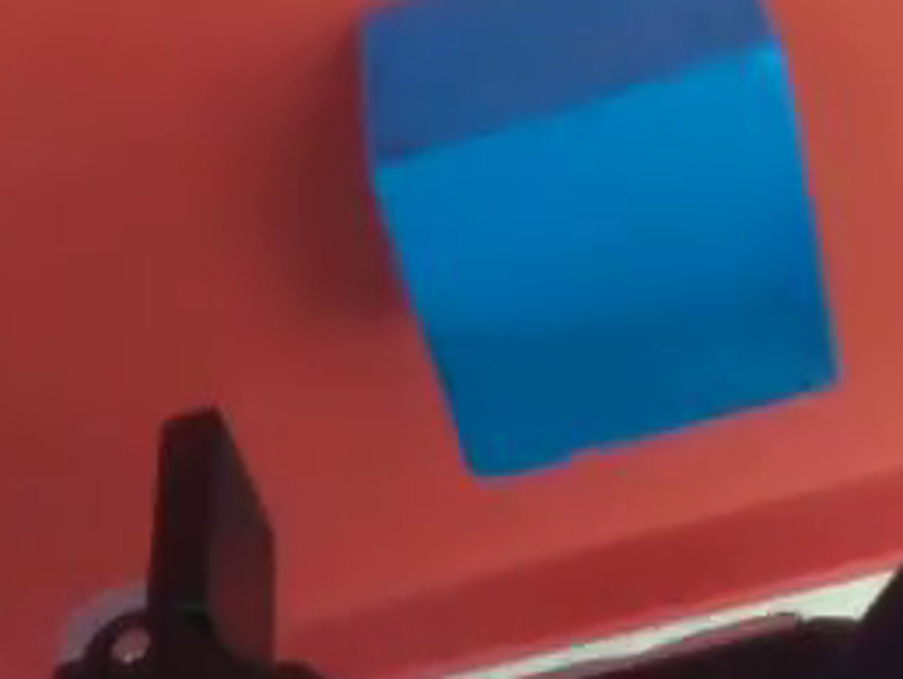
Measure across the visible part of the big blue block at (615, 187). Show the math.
True size: about 4.7 cm
Edges: (396, 253), (795, 134)
Size in the image = sqrt((795 - 396)^2 + (253 - 134)^2) = 416 px
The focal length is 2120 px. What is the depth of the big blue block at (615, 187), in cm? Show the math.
Distance from the camera = focal length * true size / size in the image = 2120 * 4.7 / 416 = 24.0 cm
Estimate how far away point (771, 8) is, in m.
0.293
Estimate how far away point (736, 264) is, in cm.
24.8
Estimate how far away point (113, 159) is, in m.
0.306
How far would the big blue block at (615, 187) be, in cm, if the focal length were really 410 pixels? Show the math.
Distance from the camera = focal length * true size / size in the image = 410 * 4.7 / 416 = 4.6 cm
